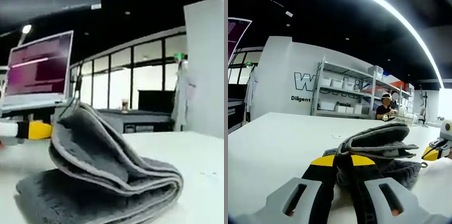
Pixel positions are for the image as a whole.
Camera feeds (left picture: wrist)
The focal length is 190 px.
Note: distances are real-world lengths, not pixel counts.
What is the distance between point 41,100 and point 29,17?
333mm

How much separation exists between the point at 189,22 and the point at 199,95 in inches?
46.43

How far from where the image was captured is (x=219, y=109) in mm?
2403

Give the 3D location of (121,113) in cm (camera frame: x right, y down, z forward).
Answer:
(12.3, 1.6, 248.5)

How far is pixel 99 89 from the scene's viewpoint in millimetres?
5983

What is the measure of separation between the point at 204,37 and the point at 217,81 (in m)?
0.693

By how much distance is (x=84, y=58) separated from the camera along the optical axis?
6323 mm

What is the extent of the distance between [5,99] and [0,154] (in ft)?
1.247

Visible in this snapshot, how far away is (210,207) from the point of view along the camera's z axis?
0.758 feet

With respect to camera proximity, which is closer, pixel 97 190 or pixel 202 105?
pixel 97 190

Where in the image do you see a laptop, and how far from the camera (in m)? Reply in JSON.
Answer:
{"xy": [39, 74], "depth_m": 0.664}

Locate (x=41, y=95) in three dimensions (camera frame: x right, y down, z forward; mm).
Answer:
(-240, -64, 637)

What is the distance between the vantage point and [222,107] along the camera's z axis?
2.374 m

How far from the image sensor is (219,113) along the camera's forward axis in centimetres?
240.3

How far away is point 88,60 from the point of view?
6356 millimetres

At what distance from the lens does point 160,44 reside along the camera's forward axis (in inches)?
163.53

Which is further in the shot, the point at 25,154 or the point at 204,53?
the point at 204,53

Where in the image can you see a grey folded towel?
(99,181)

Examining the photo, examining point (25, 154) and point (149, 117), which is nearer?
point (25, 154)
